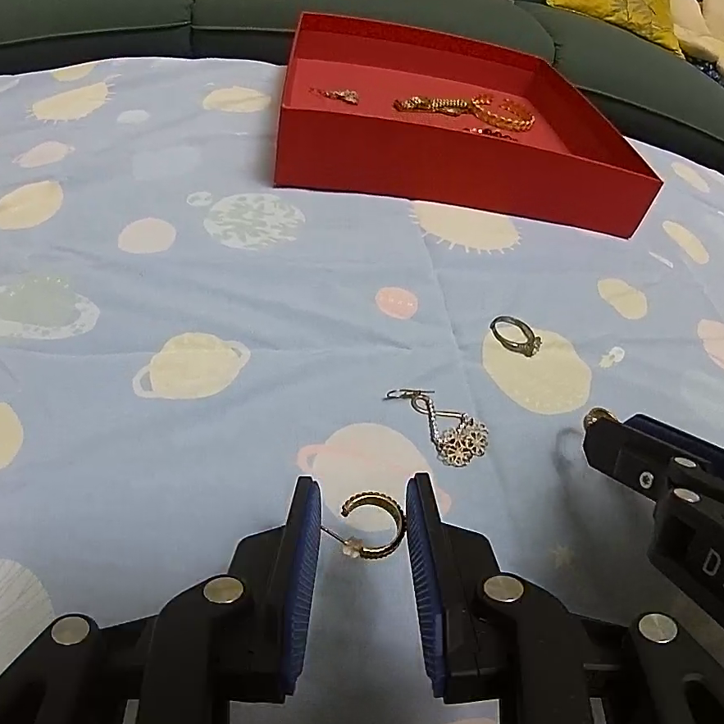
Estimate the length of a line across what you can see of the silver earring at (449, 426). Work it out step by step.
True span ≈ 3.5 cm
Endpoints: (417, 389), (475, 456)
Span in the image = √((475 − 417)² + (456 − 389)²) = 89 px
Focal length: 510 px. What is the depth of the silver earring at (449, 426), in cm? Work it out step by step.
Distance from the camera = focal length × true span ÷ span in the image = 510 × 3.5 ÷ 89 = 20.1 cm
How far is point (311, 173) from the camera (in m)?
0.26
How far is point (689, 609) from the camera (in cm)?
15.2
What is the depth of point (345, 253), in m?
0.24
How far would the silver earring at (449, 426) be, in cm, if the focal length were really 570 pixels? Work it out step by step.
Distance from the camera = focal length × true span ÷ span in the image = 570 × 3.5 ÷ 89 = 22.4 cm
